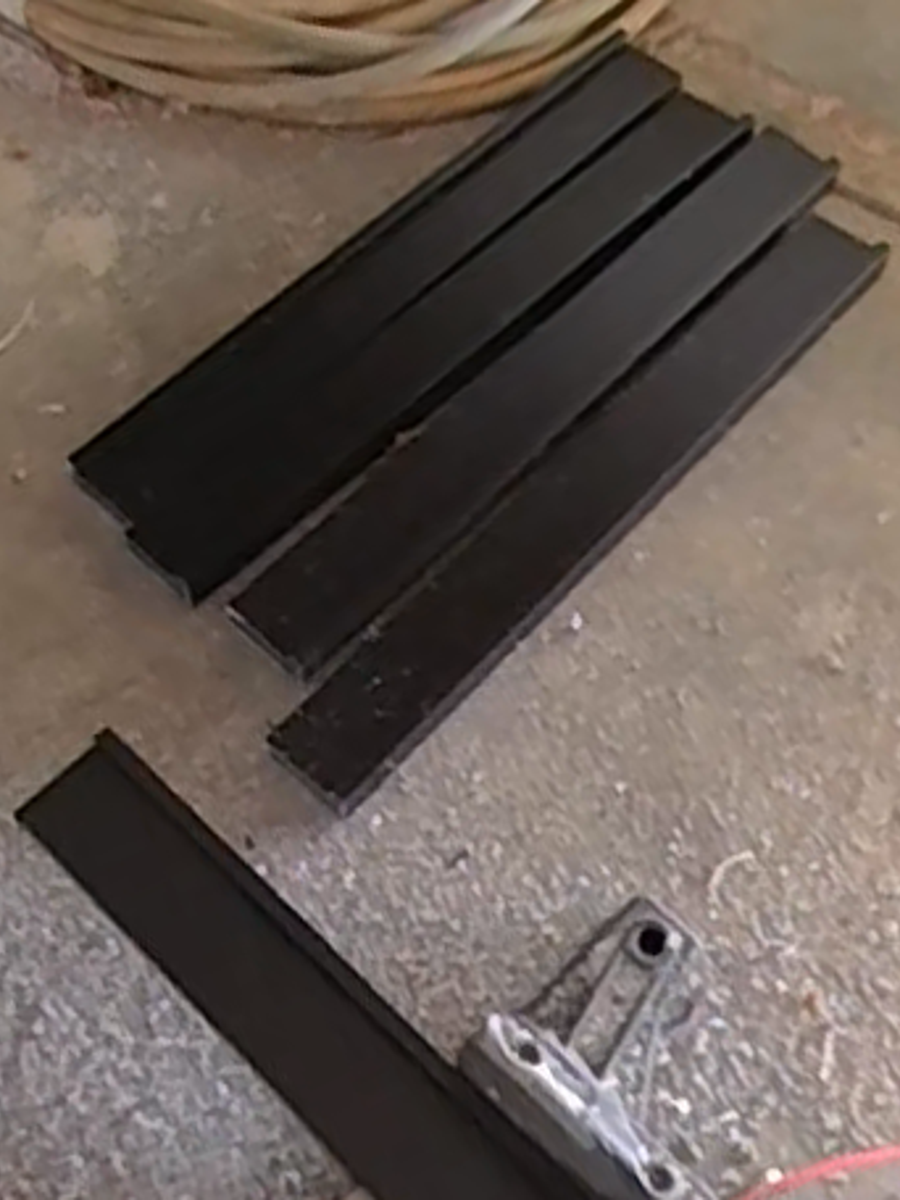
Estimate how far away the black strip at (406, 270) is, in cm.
76.7
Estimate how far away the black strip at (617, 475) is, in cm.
68.3
